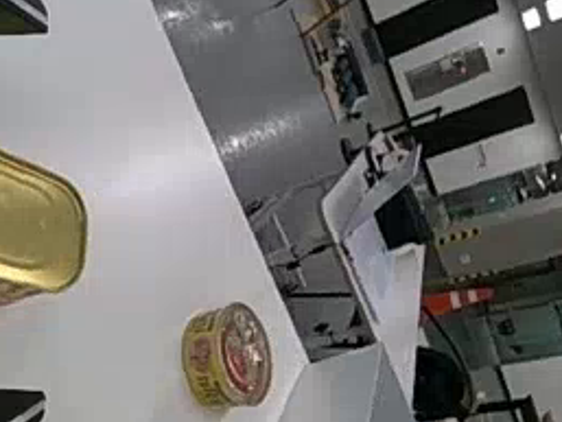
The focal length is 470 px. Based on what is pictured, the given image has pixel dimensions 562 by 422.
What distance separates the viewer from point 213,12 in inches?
110.84

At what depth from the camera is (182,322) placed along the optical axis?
1.135 ft

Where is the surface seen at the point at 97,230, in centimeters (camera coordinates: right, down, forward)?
(-11.7, 1.3, 30.0)

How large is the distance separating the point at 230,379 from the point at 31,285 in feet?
0.57

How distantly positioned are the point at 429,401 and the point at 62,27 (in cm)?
168.9

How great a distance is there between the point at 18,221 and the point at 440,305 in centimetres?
462.9

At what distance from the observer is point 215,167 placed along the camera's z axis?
1.526 feet

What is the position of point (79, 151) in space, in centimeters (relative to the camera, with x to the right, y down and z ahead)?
(-13.1, -3.9, 30.8)

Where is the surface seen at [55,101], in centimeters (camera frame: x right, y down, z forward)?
(-14.5, -7.0, 30.2)

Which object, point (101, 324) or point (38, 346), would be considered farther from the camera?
point (101, 324)

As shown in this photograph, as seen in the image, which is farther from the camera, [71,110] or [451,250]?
[451,250]

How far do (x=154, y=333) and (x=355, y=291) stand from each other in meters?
0.87

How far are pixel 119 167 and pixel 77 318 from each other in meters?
0.12

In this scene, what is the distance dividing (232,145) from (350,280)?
59.42 inches

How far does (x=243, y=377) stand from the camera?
34.2cm

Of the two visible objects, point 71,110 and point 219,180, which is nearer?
point 71,110

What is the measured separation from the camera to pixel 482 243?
682.7cm

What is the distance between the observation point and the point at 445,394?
1.65 m

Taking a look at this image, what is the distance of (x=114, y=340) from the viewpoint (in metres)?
0.28

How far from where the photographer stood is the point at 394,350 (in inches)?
48.44

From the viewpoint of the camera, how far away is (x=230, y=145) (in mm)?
2473

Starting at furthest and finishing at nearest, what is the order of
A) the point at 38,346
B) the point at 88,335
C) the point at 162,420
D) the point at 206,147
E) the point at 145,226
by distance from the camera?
the point at 206,147
the point at 145,226
the point at 162,420
the point at 88,335
the point at 38,346

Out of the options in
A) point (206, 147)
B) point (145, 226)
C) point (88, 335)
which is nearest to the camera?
point (88, 335)
